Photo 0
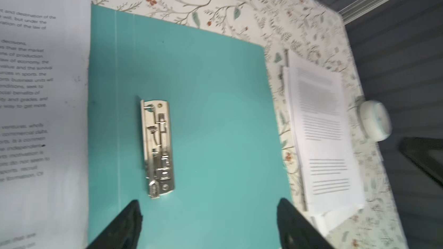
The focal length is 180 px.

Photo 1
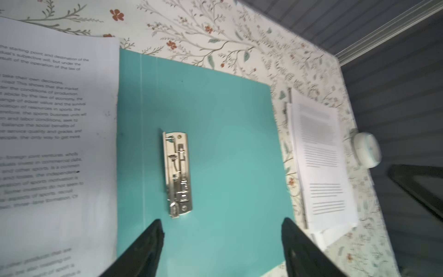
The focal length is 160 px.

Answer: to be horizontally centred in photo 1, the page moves left.
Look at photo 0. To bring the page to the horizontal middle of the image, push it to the left.
